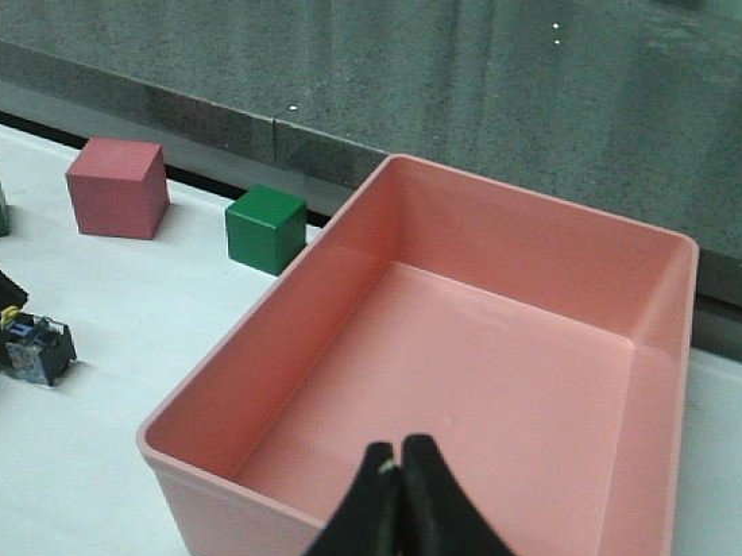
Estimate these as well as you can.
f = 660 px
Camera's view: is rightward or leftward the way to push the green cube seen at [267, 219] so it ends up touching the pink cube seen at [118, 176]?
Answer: leftward
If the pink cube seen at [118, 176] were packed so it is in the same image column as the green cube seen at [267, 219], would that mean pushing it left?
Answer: no
